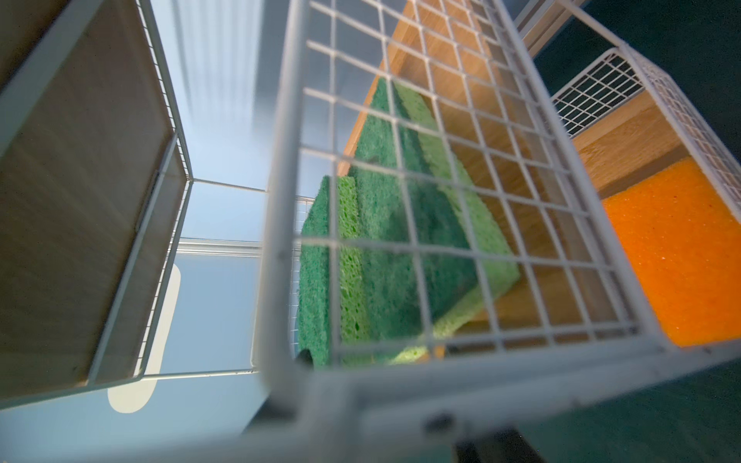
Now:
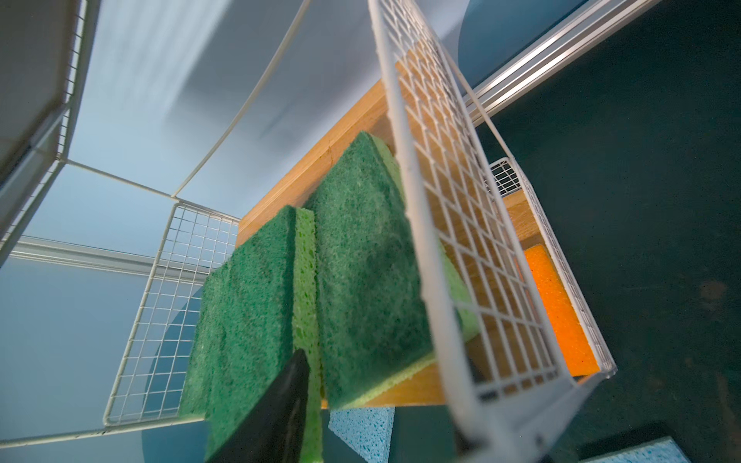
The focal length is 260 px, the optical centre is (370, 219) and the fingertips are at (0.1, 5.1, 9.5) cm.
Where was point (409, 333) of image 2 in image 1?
[427, 287]
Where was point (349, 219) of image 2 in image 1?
[377, 176]
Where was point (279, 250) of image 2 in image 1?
[322, 220]
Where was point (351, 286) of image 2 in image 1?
[382, 244]
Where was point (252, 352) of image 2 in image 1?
[313, 312]
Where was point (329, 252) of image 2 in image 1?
[366, 214]
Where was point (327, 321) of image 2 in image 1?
[368, 281]
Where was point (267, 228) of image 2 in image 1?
[316, 201]
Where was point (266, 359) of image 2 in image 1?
[320, 318]
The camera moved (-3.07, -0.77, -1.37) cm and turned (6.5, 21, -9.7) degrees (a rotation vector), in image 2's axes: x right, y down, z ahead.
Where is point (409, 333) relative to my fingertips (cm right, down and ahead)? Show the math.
Same point in image 1: (427, 287)
Lens distortion: small
Corrected for the turn = (427, 287) rotated by (-6.5, -21, 9.7) degrees = (316, 320)
Parallax in x = 316 - 409 = -93 px
Pixels from centre = 316 - 370 = -54 px
Depth = (focal length × move right - pixels from centre × move ahead) / parallax = (260 × (-3.07) - (-54) × (-1.37)) / (-93) = (-798.2 - 73.98) / (-93) = -872.18 / (-93) = 9.4 cm
Right of the camera ≈ 1.4 cm
Down from the camera ≈ 3.8 cm
Offset = (right, down, depth) - fingertips = (1.4, 3.8, 9.4) - (0.1, 5.1, 9.5) = (1.3, -1.3, -0.1) cm
Would the fingertips close on that exact spot? maybe
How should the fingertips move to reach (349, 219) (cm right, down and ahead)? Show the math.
Same point in image 1: (377, 176)
Lens distortion: small
Corrected for the turn = (377, 176) rotated by (-6.5, -21, 9.7) degrees = (284, 198)
Parallax in x = 284 - 349 = -65 px
Pixels from centre = 284 - 370 = -86 px
Depth = (focal length × move right - pixels from centre × move ahead) / parallax = (260 × (-3.07) - (-86) × (-1.37)) / (-65) = (-798.2 - 117.82) / (-65) = -916.02 / (-65) = 14.1 cm
Right of the camera = (x - centre x) × depth / focal length = (349 - 370) × 14.1 / 260 = -1.1 cm
Down from the camera = (y - centre y) × depth / focal length = (219 - 219) × 14.1 / 260 = 0.0 cm
Offset = (right, down, depth) - fingertips = (-1.1, 0.0, 14.1) - (0.1, 5.1, 9.5) = (-1.2, -5.1, 4.6) cm
Would the fingertips close on that exact spot? no
